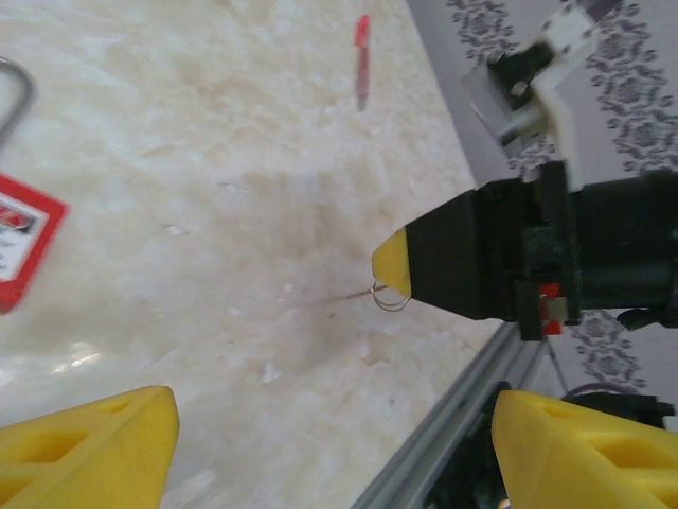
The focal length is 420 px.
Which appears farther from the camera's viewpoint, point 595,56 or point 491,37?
point 491,37

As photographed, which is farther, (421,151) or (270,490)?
(421,151)

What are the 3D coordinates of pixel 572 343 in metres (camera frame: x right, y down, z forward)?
(0.366, 0.129, 0.628)

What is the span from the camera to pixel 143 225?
0.698 feet

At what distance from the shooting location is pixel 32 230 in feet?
0.516

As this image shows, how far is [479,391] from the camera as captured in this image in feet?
1.418

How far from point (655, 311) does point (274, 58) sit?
0.303 m

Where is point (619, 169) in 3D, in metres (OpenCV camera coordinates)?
(0.382, -0.118, 0.548)

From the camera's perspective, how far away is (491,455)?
1.246 feet

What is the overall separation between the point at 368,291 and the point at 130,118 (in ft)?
0.678

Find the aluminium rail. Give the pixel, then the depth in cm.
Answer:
[456, 419], 38.3 cm

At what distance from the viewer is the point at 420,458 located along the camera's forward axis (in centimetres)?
32.9

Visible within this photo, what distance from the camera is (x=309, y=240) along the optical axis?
304 mm

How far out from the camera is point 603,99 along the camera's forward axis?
542mm

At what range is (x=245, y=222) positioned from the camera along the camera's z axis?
0.263m

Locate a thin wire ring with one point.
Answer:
[389, 299]

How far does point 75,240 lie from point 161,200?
5.0 centimetres

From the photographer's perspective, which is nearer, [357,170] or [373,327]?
[373,327]

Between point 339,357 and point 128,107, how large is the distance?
0.203 m
